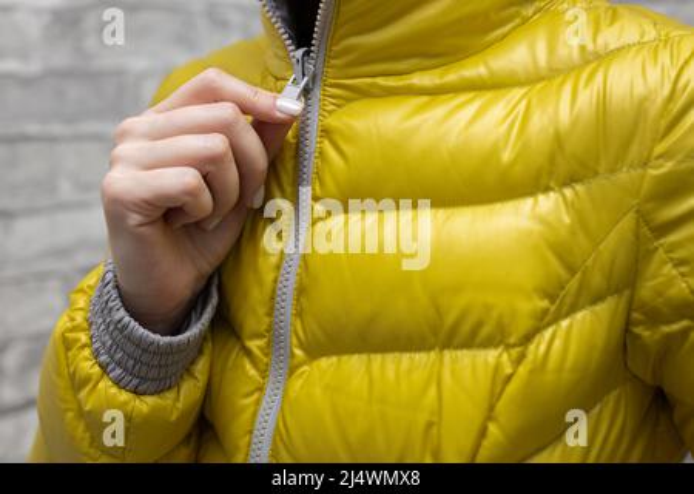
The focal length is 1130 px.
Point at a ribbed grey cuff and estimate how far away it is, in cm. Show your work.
Pixel: (142, 345)
Edges: (91, 332), (199, 346)
Size in the image = √((199 - 91)² + (346 - 332)²) = 109 px
Real size ≈ 8.5 cm
Depth = focal length · real size / size in the image = 1130 · 8.5 / 109 = 88.1 cm
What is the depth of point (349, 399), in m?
0.860
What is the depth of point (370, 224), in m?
0.868
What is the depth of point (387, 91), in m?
0.881
